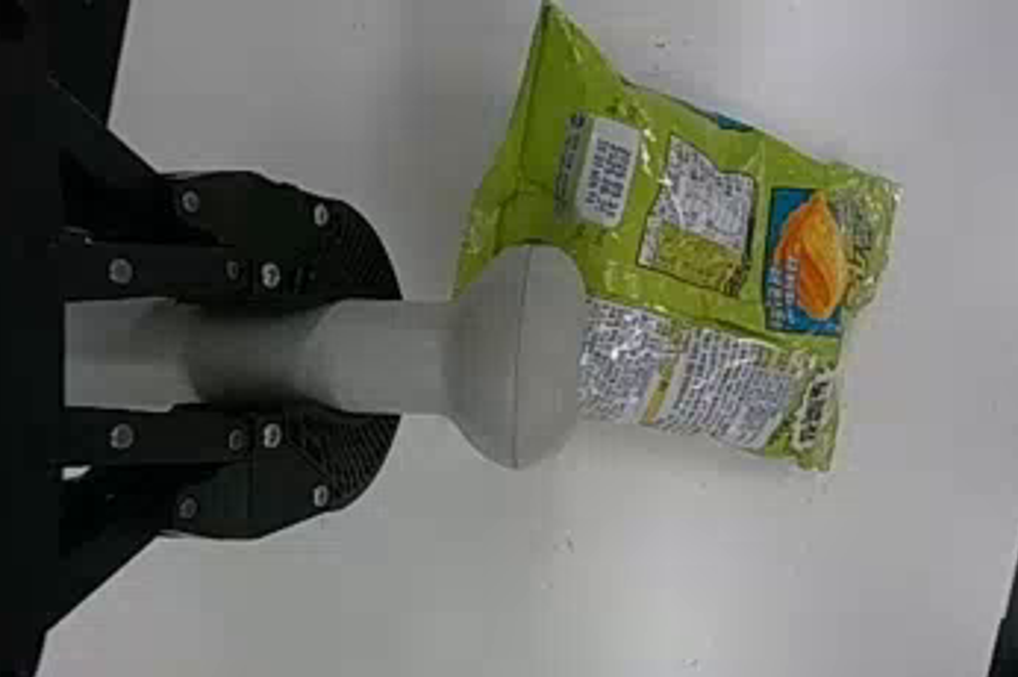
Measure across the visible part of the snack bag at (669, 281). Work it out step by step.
Actual size ≈ 14.5 cm
Edge pixels: (621, 419), (727, 119)
Apparent size = √((727 - 621)² + (419 - 119)²) = 318 px
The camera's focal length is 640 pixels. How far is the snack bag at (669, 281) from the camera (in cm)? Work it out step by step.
Depth = focal length · actual size / apparent size = 640 · 14.5 / 318 = 29.2 cm
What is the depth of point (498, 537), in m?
0.309
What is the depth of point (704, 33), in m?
0.325
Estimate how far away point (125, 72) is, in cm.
22.9
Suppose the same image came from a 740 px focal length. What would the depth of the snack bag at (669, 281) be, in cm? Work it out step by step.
Depth = focal length · actual size / apparent size = 740 · 14.5 / 318 = 33.7 cm
